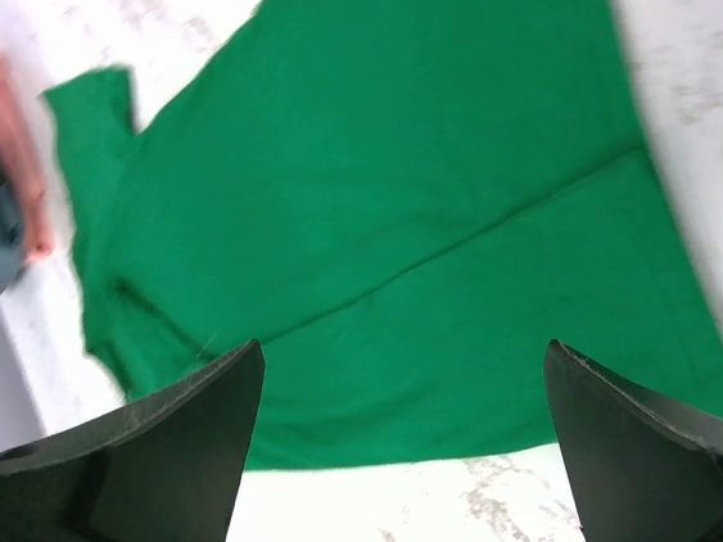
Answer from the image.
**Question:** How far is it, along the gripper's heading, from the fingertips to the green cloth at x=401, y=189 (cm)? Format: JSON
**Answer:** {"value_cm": 15.6}

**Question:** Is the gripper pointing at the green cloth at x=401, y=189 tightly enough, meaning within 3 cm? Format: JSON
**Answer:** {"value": false}

